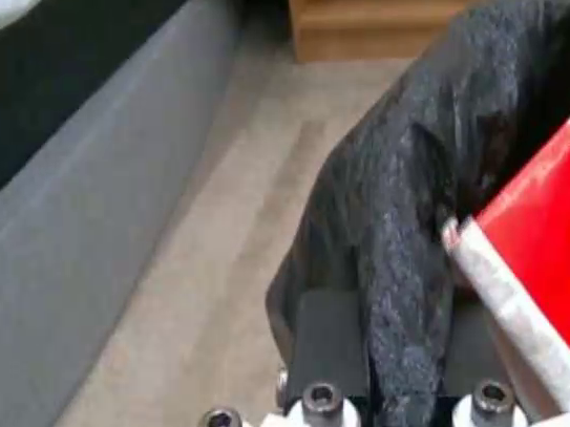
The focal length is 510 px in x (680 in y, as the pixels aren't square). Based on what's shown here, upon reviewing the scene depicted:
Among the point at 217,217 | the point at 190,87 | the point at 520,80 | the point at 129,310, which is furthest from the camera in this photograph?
the point at 190,87

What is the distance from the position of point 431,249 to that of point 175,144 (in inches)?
30.30

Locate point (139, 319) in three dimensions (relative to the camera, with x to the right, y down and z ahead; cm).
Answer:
(-18.8, 10.4, 68.2)

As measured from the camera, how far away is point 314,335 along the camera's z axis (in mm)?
109

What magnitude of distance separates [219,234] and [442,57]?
664mm

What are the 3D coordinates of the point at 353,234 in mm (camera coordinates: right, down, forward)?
(17, 4, 125)

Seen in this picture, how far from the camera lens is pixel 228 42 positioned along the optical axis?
1.130 meters

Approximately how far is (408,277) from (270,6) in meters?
1.370

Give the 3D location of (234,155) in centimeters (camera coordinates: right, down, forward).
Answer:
(-8.5, -7.4, 91.6)

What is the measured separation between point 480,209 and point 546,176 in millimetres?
15

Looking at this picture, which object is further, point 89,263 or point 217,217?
point 217,217

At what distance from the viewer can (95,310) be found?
645mm

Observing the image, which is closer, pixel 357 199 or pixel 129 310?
pixel 357 199

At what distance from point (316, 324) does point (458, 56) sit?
0.191ft

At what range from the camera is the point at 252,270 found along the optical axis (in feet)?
2.306

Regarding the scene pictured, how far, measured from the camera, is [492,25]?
0.124 m

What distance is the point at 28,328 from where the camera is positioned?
55.8 centimetres

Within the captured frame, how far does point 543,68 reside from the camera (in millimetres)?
131

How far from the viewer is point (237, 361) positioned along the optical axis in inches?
23.60

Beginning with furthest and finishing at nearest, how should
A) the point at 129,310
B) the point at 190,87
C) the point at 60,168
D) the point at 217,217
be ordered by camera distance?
the point at 190,87
the point at 217,217
the point at 129,310
the point at 60,168

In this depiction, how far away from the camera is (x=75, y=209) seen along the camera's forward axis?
621mm

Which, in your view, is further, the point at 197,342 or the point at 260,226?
the point at 260,226

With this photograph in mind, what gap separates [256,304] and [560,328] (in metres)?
0.561
